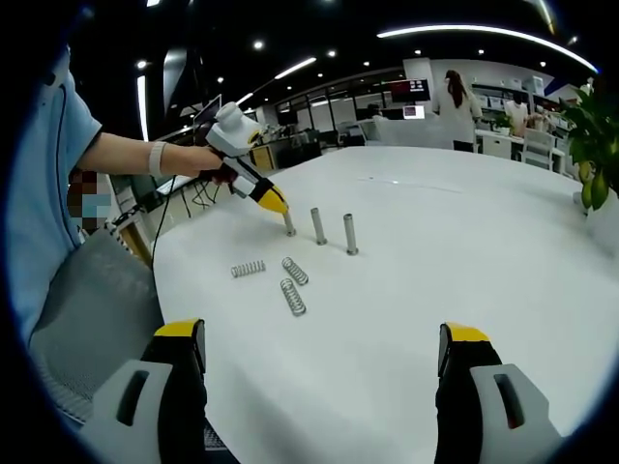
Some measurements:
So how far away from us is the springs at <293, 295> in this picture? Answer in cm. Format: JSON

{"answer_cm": 22.1}

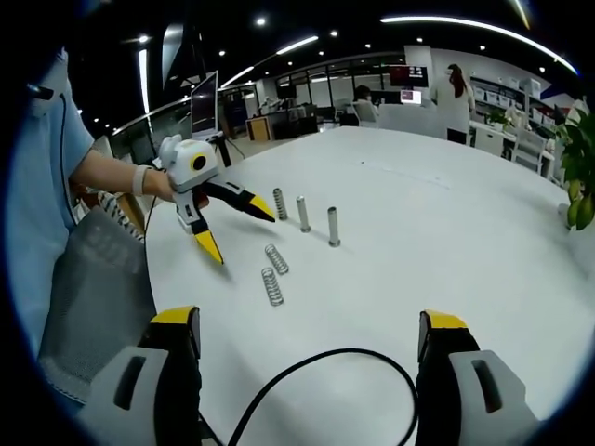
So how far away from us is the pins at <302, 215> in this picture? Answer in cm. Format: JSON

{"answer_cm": 29.4}

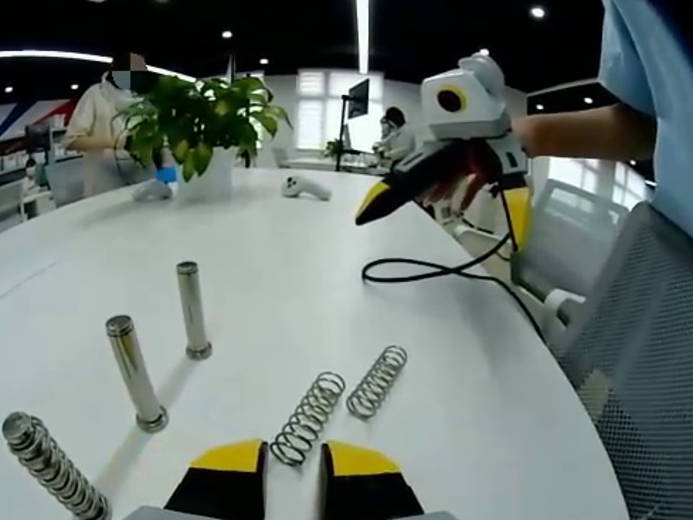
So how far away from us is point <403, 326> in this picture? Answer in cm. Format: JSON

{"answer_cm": 21.7}

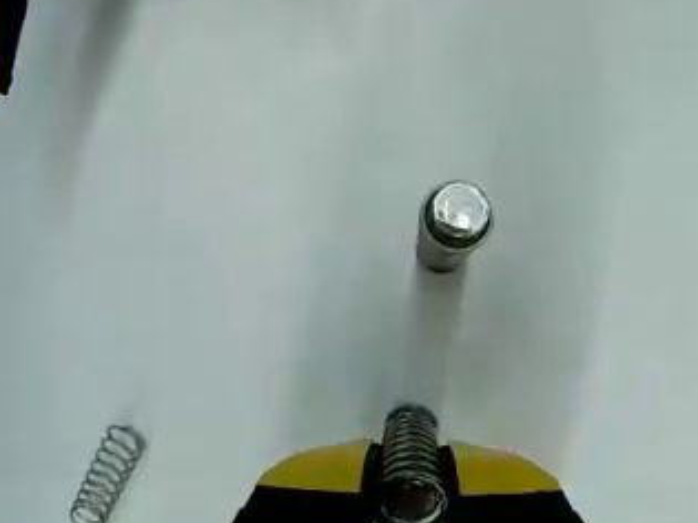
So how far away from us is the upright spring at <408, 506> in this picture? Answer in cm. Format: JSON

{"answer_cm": 8.8}

